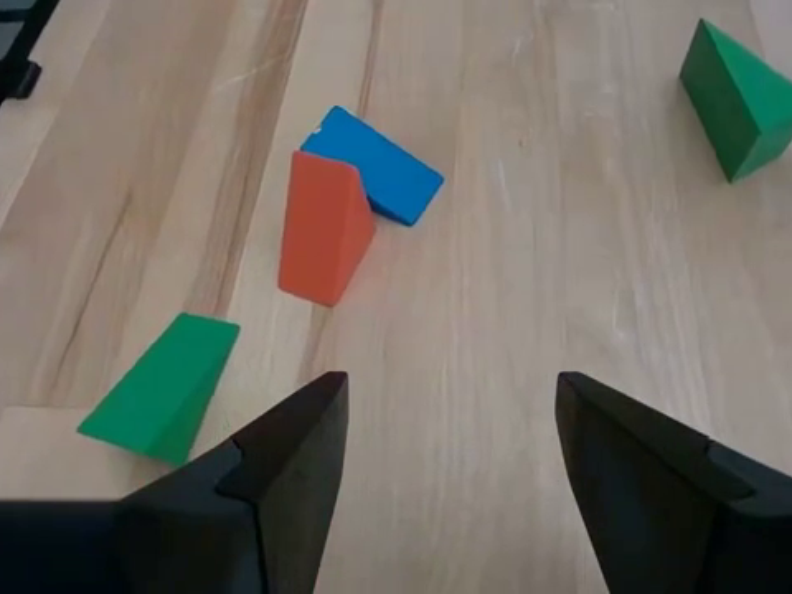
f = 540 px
Prompt: moving the gripper 0.2 m forward: do the fingertips end up past the red wedge block at (327, 233)?
Response: yes

Prompt: Is the green block at (753, 106) past the 0.37 m mark from the gripper's fingertips when measured in a straight line?
Response: no

Prompt: The red wedge block at (327, 233) moves left: farther from gripper?
Response: yes

Prompt: In the displayed image, does the green block at (753, 106) lie down or up relative to the red wedge block at (327, 233)?
Response: up

